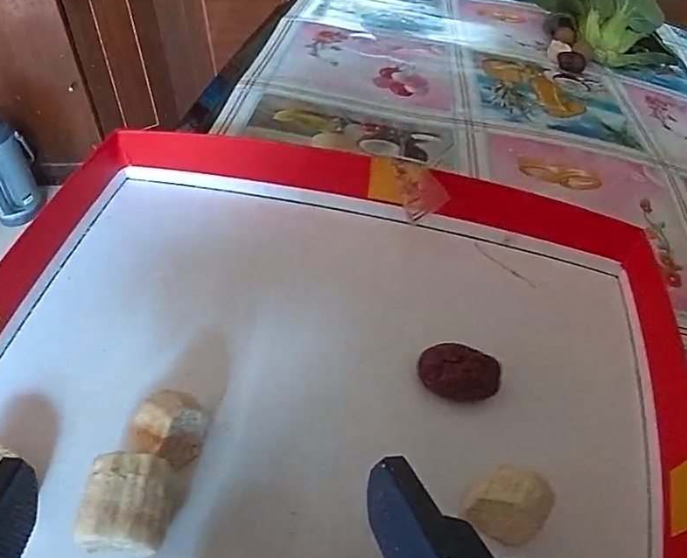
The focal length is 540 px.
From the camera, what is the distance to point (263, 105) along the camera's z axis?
30.8 cm

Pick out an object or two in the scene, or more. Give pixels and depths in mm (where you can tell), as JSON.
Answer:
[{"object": "red-rimmed tray", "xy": [669, 363]}, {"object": "red date", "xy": [459, 372], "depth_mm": 169}]

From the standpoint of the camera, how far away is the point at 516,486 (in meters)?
0.13

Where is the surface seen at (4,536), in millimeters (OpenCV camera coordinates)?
(-58, 46, 74)

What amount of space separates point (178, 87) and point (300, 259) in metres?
1.36

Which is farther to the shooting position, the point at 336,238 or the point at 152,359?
the point at 336,238

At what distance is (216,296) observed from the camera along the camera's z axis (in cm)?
19.7

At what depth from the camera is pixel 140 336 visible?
0.592 ft

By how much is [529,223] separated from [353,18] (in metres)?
0.30

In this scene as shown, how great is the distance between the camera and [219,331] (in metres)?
0.18

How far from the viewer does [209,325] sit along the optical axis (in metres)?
0.19

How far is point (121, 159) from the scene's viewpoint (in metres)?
0.24

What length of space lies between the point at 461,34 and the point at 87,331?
1.330 feet

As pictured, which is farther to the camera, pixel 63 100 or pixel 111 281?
pixel 63 100

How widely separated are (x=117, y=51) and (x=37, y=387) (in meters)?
1.34

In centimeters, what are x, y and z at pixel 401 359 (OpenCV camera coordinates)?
(2.0, 2.7, 18.5)

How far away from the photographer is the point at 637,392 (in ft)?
0.61

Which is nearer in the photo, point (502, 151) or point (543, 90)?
point (502, 151)
